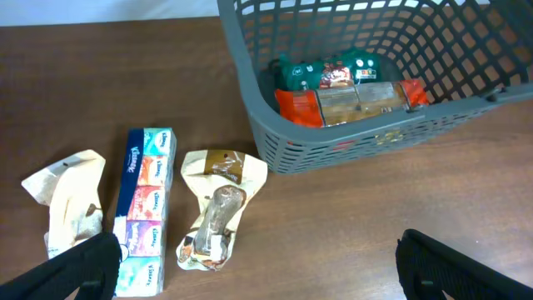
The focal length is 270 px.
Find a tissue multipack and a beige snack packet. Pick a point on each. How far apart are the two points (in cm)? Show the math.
Tissue multipack: at (146, 208), depth ≈ 42.2 cm
Beige snack packet: at (216, 208), depth ≈ 44.7 cm
Difference across the image ≈ 10.7 cm
Depth difference = 44.7 - 42.2 = 2.5 cm
Distance = √(difference across the image² + depth difference²) = √(10.7² + 2.5²) = 11.0 cm
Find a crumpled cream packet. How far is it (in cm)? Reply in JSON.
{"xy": [67, 200], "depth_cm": 41.8}
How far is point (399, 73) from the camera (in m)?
0.60
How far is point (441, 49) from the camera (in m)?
0.51
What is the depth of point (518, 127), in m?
0.62
